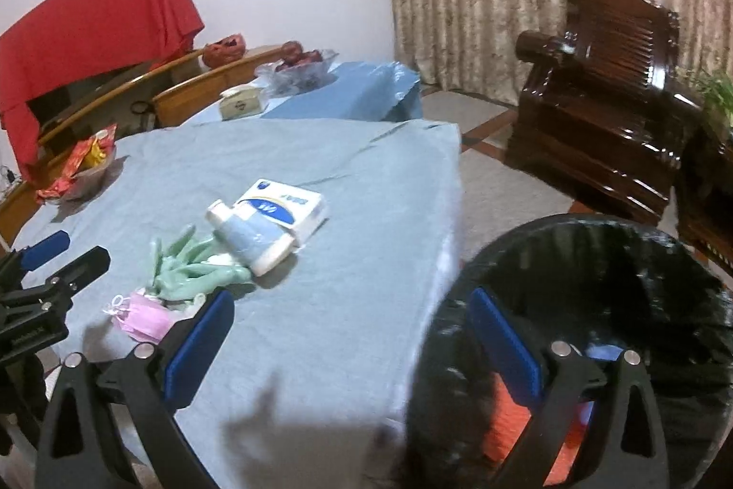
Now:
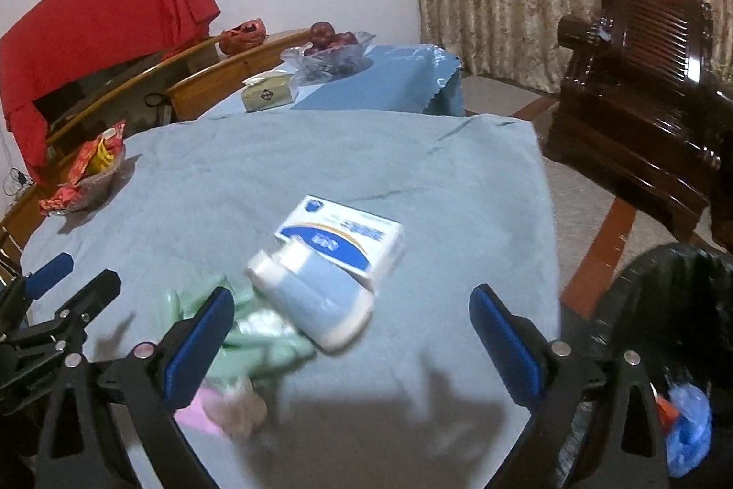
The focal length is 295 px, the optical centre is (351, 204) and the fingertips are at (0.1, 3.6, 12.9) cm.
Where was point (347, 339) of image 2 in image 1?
[271, 265]
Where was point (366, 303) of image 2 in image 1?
[288, 241]
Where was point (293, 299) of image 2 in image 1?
[236, 233]
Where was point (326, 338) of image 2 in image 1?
[256, 264]
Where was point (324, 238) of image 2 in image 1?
[267, 205]
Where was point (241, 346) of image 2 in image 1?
[201, 274]
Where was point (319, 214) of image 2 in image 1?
[266, 190]
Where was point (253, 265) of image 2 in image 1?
[211, 208]
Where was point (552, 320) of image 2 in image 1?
[432, 263]
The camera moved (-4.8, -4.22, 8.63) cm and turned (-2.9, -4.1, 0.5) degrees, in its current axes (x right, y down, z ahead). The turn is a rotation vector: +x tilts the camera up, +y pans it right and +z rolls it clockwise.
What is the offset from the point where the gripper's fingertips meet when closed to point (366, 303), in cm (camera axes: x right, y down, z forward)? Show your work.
In image 1: (288, 241)
Lens distortion: small
With the camera's turn undone = (288, 241) rotated by (2.9, 4.1, -0.5) degrees = (310, 226)
Shift in y = 226 − 303 = -77 px
Pixels from centre = 226 − 204 = 22 px
Depth = (focal length × move down − pixels from centre × move ahead) / shift = (295 × (-4.22) − 22 × 8.63) / (-77) = (-1244.9 − 189.86) / (-77) = -1434.76 / (-77) = 18.6 cm
Right of the camera ≈ 1.0 cm
Down from the camera ≈ 6.5 cm
Offset = (right, down, depth) − fingertips = (1.0, 6.5, 18.6) − (0.1, 3.6, 12.9) = (0.9, 2.9, 5.7) cm
Between the fingers? no
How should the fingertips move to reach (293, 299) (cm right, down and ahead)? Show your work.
In image 1: (236, 233)
Lens distortion: small
With the camera's turn undone = (236, 233) rotated by (2.9, 4.1, -0.5) degrees = (260, 218)
Shift in y = 218 − 299 = -81 px
Pixels from centre = 218 − 204 = 14 px
Depth = (focal length × move down − pixels from centre × move ahead) / shift = (295 × (-4.22) − 14 × 8.63) / (-81) = (-1244.9 − 120.82) / (-81) = -1365.72 / (-81) = 16.9 cm
Right of the camera ≈ -3.5 cm
Down from the camera ≈ 5.7 cm
Offset = (right, down, depth) − fingertips = (-3.5, 5.7, 16.9) − (0.1, 3.6, 12.9) = (-3.6, 2.1, 4.0) cm
Between the fingers? no
